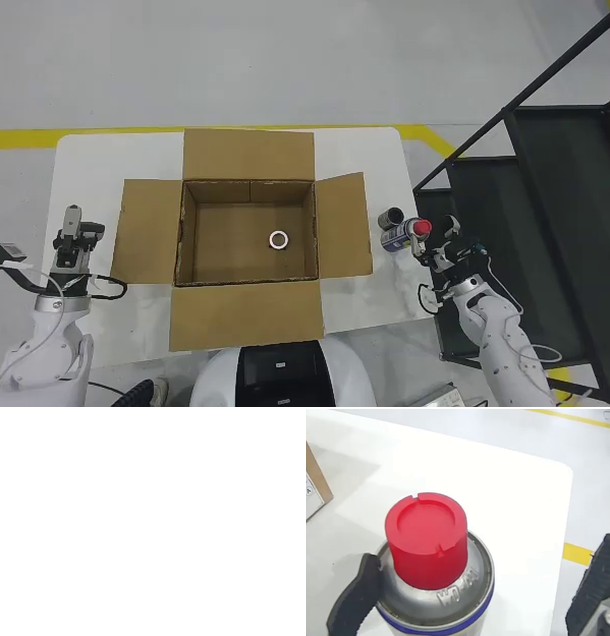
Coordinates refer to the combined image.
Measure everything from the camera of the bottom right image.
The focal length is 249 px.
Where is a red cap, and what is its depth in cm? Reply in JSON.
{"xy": [425, 538], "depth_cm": 9.5}
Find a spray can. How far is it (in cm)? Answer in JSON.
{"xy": [441, 609], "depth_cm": 11.1}
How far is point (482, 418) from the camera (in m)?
1.960
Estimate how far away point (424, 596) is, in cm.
10.9
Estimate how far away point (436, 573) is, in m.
0.101
